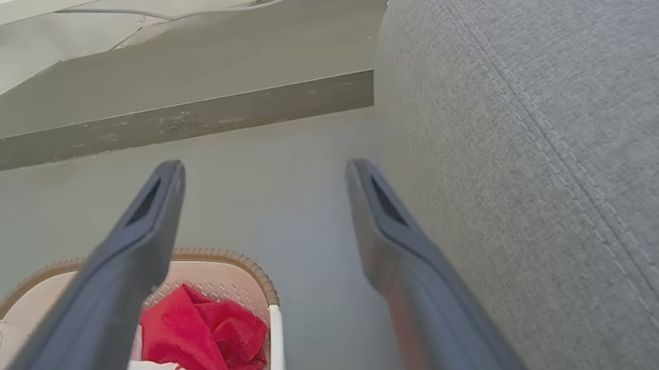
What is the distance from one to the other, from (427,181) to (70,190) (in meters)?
0.615

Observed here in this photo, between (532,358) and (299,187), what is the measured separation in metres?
0.426

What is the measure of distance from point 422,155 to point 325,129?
38.2cm

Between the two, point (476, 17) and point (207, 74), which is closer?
point (476, 17)

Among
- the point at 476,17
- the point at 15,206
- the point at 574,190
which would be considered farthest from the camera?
the point at 15,206

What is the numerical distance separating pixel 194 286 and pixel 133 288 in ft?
1.155

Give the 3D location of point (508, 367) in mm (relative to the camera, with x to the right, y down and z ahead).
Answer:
(25, 26, 66)

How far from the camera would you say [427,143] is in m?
0.283

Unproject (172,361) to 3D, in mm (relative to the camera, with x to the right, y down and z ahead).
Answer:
(-142, 162, 365)

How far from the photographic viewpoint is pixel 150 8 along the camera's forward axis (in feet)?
2.668

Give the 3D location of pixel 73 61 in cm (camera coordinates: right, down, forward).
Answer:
(-56.1, -26.9, 78.2)

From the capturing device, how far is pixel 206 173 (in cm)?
62.7

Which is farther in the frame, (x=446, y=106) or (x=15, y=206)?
(x=15, y=206)

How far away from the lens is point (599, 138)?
186 mm

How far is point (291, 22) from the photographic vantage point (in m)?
0.754

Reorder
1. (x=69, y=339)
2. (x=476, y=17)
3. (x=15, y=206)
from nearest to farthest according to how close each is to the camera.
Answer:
(x=69, y=339) → (x=476, y=17) → (x=15, y=206)

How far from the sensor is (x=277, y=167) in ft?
2.041

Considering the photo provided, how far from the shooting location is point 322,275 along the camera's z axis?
505mm

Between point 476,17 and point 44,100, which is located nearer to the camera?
point 476,17

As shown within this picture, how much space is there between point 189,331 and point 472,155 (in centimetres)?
29.8

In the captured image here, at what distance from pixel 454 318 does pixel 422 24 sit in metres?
0.271

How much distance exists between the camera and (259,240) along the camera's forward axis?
54.2 centimetres

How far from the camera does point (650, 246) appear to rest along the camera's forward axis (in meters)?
0.161
